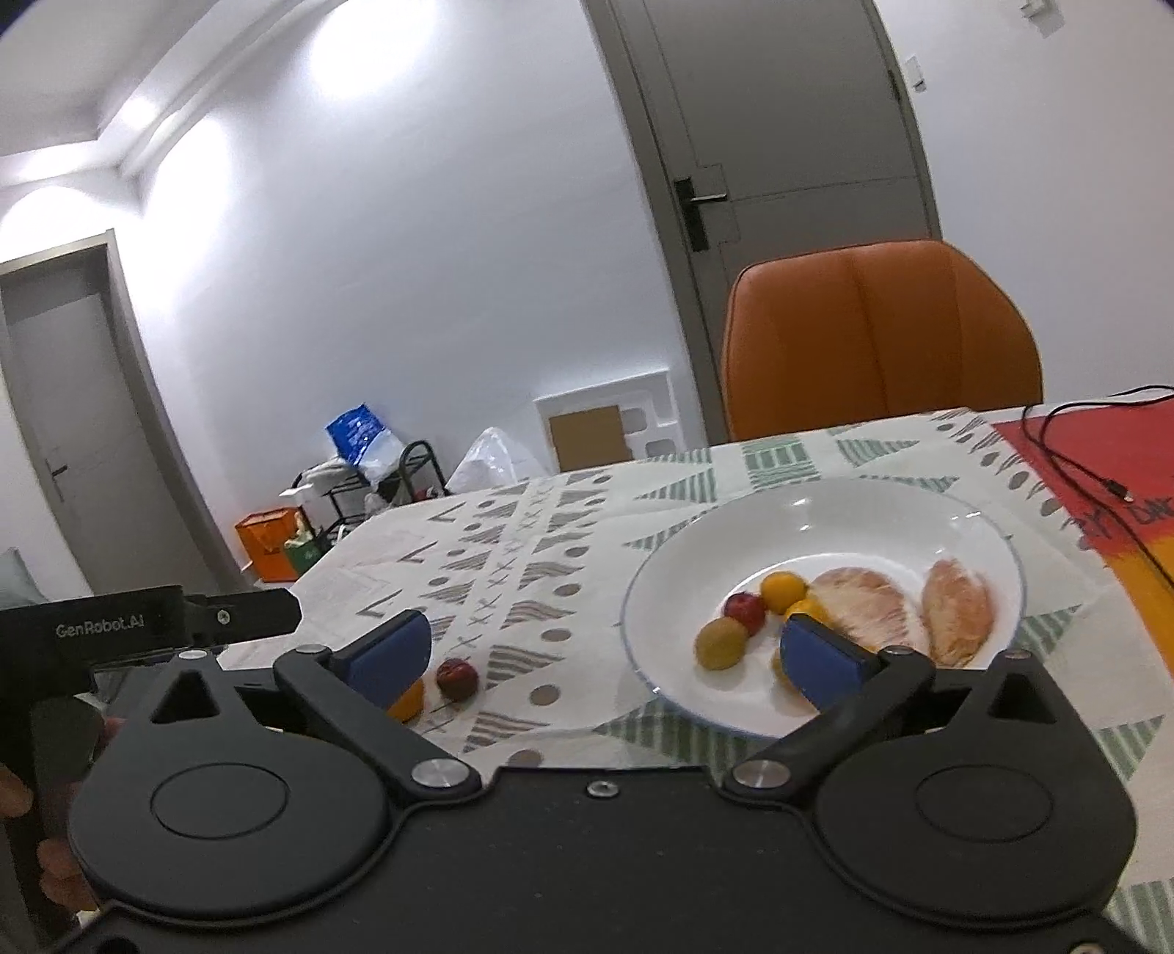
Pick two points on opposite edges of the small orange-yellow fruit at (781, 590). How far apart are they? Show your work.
Physical size ≈ 2.4 cm
Endpoints: (765, 604), (799, 576)
Size in pixels = sqrt((799 - 765)^2 + (604 - 576)^2) = 44 px
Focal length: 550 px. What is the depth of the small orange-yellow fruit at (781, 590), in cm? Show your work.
Depth = focal length * physical size / size in pixels = 550 * 2.4 / 44 = 30.0 cm
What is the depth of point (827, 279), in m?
0.691
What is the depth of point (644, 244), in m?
1.569
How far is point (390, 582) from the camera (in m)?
0.461
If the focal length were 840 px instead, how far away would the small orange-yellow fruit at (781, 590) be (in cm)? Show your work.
Depth = focal length * physical size / size in pixels = 840 * 2.4 / 44 = 45.8 cm
